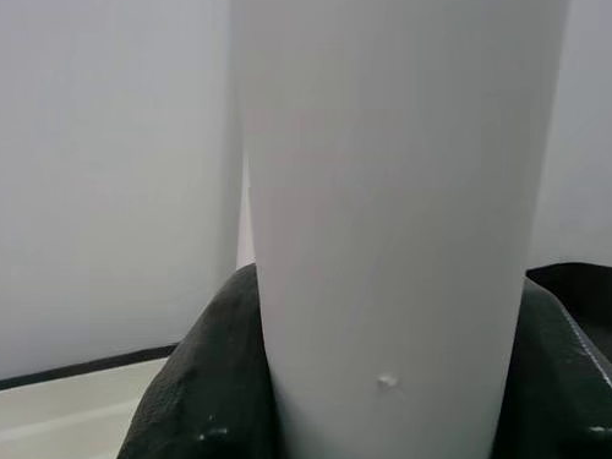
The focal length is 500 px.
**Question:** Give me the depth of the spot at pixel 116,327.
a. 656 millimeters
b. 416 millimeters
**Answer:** b

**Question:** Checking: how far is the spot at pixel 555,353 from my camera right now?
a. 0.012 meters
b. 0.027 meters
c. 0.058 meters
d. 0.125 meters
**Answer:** c

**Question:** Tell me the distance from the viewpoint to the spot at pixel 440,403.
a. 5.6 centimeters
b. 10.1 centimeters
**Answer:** a

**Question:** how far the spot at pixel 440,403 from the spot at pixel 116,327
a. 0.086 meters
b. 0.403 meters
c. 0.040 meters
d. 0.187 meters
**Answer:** b

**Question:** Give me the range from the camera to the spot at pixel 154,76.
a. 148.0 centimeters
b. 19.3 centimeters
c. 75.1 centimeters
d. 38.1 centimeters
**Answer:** d

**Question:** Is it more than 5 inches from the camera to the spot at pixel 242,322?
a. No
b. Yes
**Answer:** a

